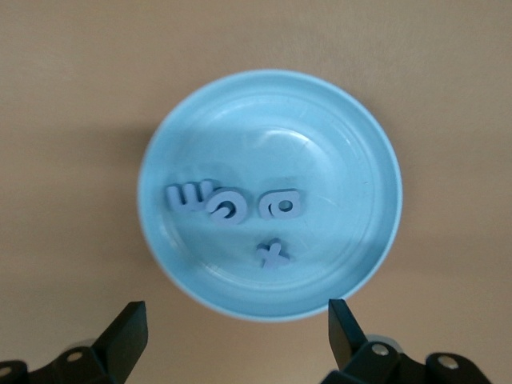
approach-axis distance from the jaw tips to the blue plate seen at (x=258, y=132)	8.7 cm
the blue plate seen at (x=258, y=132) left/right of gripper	Right
